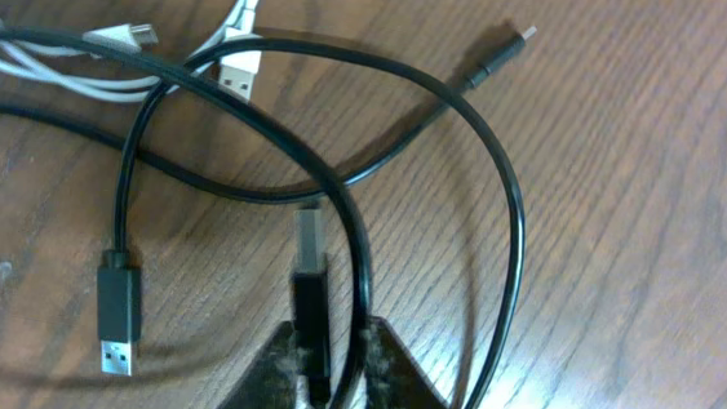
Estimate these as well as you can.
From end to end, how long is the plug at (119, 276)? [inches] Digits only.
1.8
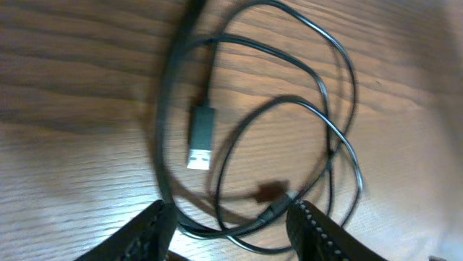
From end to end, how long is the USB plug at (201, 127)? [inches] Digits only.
1.6
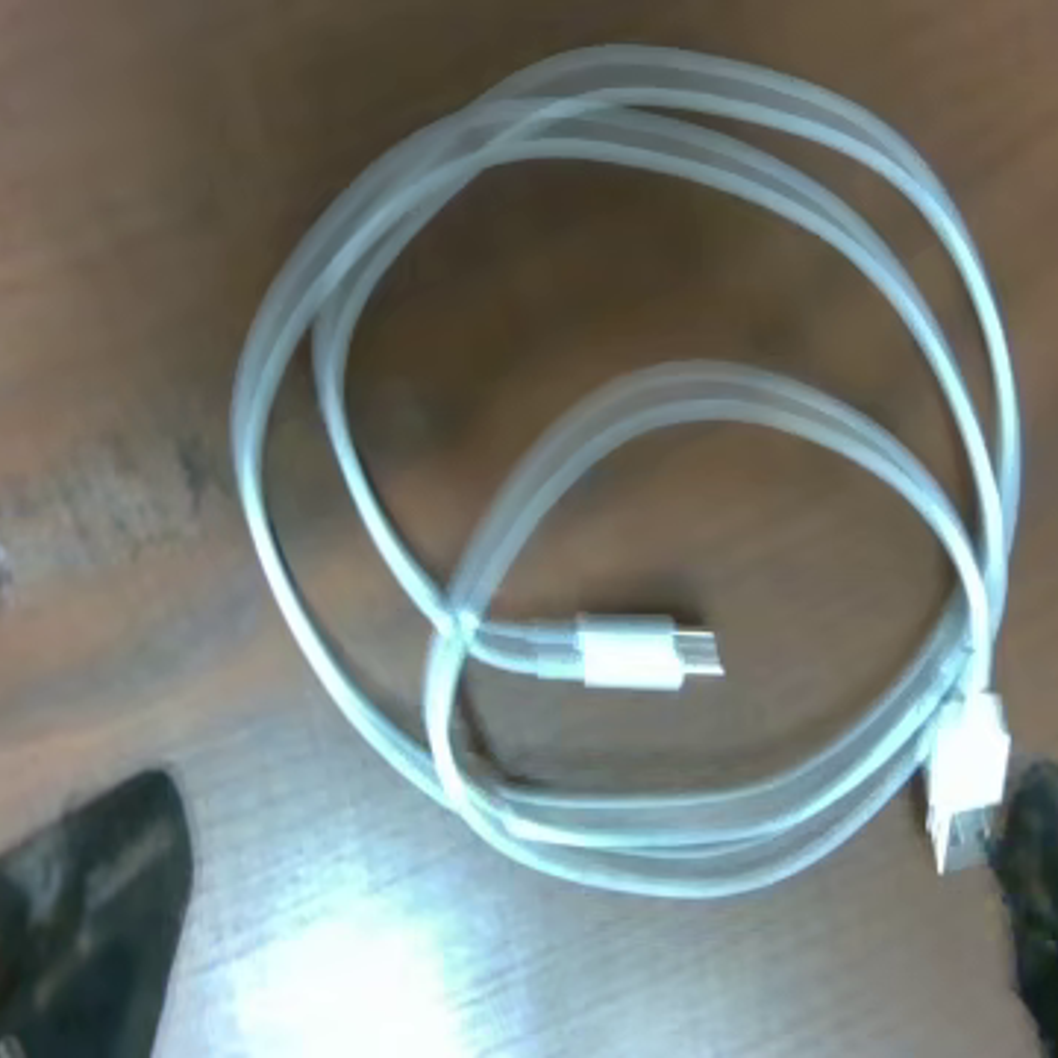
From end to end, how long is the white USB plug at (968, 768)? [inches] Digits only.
1.3
